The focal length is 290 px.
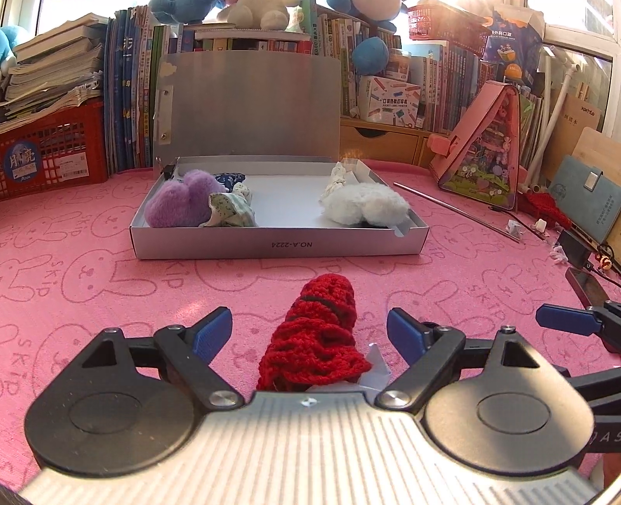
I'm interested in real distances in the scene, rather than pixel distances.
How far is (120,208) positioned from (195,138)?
171mm

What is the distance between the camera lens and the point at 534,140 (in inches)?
23.71

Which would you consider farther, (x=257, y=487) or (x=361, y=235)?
(x=361, y=235)

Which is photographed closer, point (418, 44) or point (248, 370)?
point (248, 370)

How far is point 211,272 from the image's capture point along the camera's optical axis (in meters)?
0.241

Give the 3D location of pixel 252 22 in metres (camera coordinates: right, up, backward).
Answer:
(-0.104, 0.402, -0.408)

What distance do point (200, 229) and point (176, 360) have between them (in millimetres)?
175

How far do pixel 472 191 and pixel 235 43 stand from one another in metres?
0.516

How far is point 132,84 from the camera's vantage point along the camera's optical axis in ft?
1.142

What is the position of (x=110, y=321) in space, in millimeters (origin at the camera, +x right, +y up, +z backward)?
(-151, -59, -176)

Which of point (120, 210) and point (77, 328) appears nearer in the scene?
point (77, 328)

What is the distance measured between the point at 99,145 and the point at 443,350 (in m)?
0.516

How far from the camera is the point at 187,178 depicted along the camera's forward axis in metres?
0.232

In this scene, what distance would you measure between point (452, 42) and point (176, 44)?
59.4 cm

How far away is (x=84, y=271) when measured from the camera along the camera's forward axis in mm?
212

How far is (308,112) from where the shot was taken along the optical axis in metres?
0.456

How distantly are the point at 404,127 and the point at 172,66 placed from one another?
0.457 m

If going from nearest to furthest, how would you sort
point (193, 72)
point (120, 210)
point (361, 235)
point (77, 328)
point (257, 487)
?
point (257, 487) → point (77, 328) → point (361, 235) → point (120, 210) → point (193, 72)

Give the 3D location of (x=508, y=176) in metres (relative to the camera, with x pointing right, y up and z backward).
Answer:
(0.390, 0.132, -0.465)

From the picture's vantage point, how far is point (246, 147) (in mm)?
449

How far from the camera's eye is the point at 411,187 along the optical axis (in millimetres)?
500

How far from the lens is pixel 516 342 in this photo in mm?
78

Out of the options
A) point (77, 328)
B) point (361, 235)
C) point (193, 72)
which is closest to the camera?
point (77, 328)
